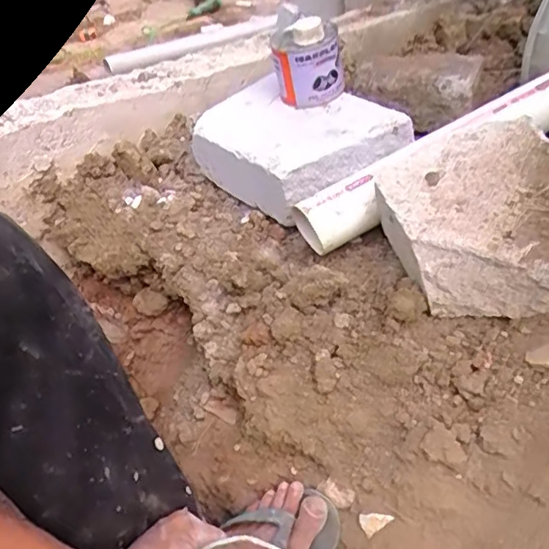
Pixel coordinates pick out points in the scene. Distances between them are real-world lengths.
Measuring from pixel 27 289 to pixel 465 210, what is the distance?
0.441 meters

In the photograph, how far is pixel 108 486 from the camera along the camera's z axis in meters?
0.459

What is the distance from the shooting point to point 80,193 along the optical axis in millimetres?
923

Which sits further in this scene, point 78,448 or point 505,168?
point 505,168

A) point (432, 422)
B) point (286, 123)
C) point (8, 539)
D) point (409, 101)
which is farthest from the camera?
point (409, 101)

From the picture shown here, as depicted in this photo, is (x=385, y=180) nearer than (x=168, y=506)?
No

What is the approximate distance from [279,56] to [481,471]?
0.560 metres

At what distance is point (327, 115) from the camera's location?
0.780 metres

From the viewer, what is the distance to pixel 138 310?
0.888 m

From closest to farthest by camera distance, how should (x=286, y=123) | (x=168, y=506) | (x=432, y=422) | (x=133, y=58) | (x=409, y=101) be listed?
(x=168, y=506), (x=432, y=422), (x=286, y=123), (x=409, y=101), (x=133, y=58)

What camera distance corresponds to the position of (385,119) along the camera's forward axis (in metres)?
0.747

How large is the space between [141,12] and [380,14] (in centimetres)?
141.0

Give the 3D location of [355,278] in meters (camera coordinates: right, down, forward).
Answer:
(0.101, 0.005, 0.714)

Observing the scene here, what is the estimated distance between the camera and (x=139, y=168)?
0.913m

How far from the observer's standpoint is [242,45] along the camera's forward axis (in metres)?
1.050

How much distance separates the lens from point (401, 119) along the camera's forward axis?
736 millimetres

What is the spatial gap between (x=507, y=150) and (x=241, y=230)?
1.214 feet

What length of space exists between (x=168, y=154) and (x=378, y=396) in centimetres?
52.8

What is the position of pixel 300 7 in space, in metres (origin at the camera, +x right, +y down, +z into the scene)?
(0.068, -0.691, 1.492)

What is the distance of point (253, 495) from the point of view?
700 mm

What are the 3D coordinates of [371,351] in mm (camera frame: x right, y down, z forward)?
(108, 86, 643)

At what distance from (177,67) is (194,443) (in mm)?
638

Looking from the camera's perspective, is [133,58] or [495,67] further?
[133,58]
